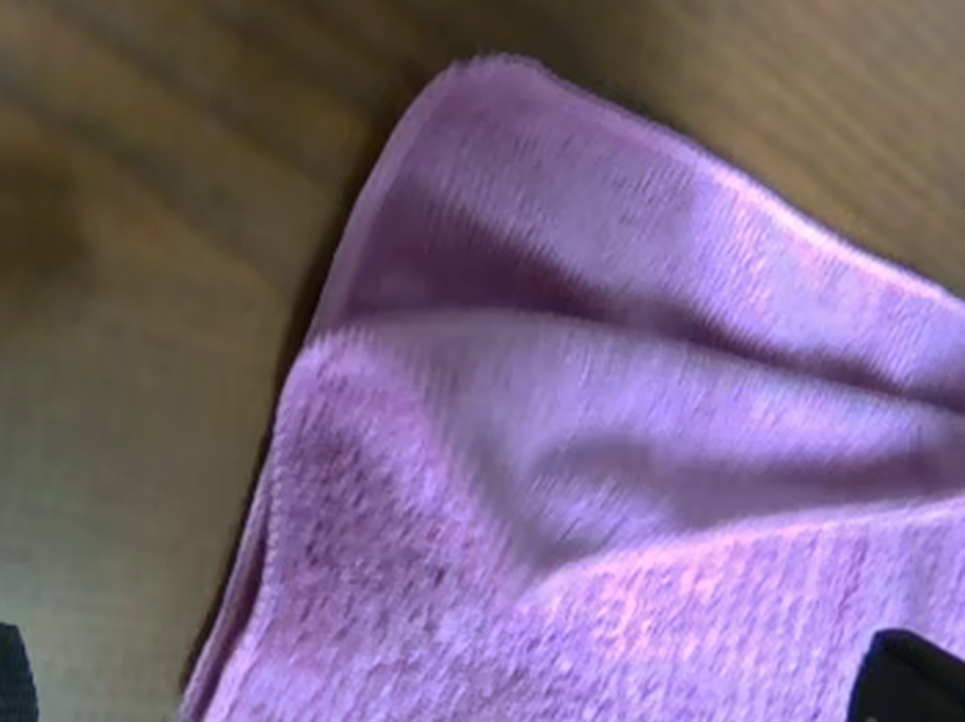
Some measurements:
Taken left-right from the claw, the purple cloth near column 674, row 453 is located 6cm to the right.
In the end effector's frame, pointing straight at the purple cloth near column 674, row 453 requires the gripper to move down.
